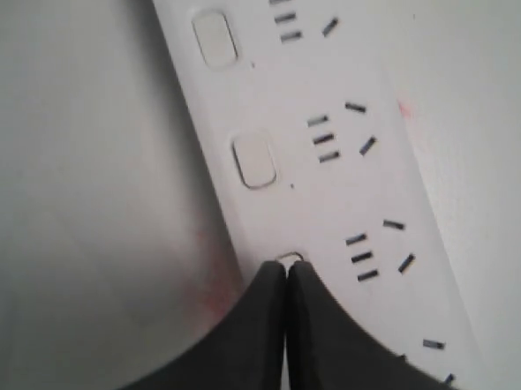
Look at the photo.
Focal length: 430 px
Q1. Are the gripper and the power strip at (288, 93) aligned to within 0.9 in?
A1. no

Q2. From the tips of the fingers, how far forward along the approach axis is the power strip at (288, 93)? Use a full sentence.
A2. In the pointing direction, the distance still to close between the jaws and the power strip at (288, 93) is 2.0 in.

